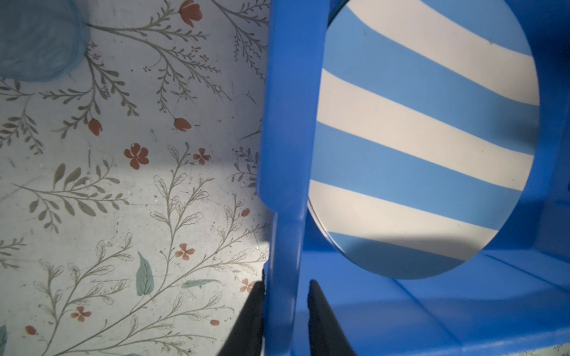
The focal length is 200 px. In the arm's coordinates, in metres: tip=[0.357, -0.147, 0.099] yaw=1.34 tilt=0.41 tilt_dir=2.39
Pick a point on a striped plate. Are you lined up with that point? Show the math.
Striped plate: pixel (426, 135)
Where the gripper would land: (283, 293)
Gap right in the image ≈ 0.113 m
Gap up in the image ≈ 0.074 m
Image right, in the arm's axes = (cos(yaw), sin(yaw)) = (cos(1.34), sin(1.34)) = (0.229, 0.973)
Image up, in the arm's axes = (-sin(yaw), cos(yaw)) = (-0.973, 0.229)
Move = gap right × image right + gap up × image up = 0.113 × (0.229, 0.973) + 0.074 × (-0.973, 0.229) = (-0.046, 0.127) m
New position = tip + move = (0.357, -0.147) + (-0.046, 0.127) = (0.311, -0.020) m
Length of the move = √((-0.046)² + 0.127²) = 0.135 m
Lined up (within 0.02 m)? 0.135 ≥ 0.02, so no
